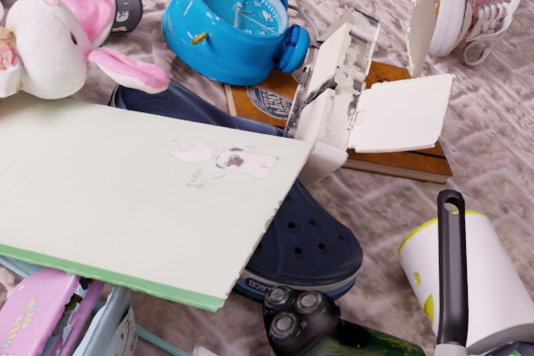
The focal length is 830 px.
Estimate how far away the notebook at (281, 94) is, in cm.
82.5
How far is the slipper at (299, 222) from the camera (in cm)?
65.1
